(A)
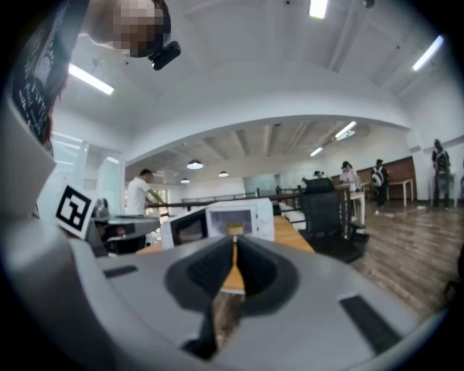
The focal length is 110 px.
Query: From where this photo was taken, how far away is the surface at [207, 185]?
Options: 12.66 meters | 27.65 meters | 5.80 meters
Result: 5.80 meters
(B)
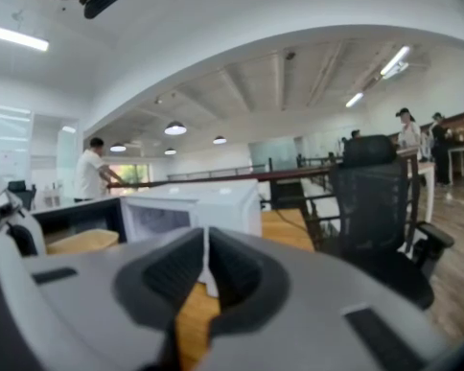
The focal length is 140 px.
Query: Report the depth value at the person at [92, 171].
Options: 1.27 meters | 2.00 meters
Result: 1.27 meters
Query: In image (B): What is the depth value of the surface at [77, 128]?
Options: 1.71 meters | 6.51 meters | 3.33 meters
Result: 1.71 meters
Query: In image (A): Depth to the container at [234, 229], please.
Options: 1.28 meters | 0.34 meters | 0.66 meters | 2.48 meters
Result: 0.66 meters
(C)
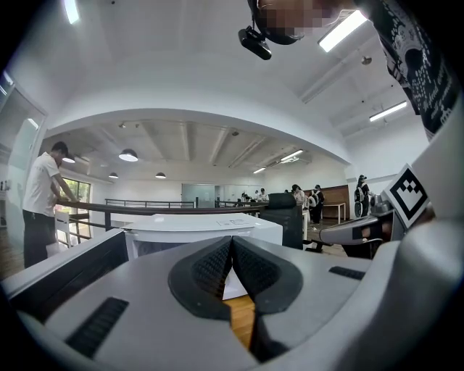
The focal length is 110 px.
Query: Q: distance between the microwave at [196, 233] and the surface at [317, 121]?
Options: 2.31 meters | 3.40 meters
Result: 3.40 meters
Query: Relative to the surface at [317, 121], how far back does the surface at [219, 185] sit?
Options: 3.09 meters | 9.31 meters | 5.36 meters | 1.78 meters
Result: 3.09 meters
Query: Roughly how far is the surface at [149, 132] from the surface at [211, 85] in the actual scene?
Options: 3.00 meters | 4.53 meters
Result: 3.00 meters
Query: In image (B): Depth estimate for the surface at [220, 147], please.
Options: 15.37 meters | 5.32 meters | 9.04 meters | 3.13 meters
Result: 5.32 meters
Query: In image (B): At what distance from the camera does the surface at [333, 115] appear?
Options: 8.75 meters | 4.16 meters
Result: 4.16 meters
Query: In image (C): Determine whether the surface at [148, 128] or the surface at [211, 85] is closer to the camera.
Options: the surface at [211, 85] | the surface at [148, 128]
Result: the surface at [211, 85]
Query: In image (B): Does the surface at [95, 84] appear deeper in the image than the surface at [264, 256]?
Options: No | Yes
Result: Yes
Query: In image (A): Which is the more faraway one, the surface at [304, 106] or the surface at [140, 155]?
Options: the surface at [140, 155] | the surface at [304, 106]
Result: the surface at [140, 155]
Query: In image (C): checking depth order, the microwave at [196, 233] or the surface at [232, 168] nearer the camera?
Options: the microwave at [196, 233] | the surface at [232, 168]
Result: the microwave at [196, 233]
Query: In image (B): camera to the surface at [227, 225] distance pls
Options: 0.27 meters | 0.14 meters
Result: 0.27 meters
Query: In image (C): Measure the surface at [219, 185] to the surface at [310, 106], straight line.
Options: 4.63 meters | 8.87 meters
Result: 4.63 meters
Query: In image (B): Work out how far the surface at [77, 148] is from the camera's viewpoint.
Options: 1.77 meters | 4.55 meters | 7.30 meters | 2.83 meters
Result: 1.77 meters
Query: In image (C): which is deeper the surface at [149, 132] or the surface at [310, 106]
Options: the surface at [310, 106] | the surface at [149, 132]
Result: the surface at [149, 132]
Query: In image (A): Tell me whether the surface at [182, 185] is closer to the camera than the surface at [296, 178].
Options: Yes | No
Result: No
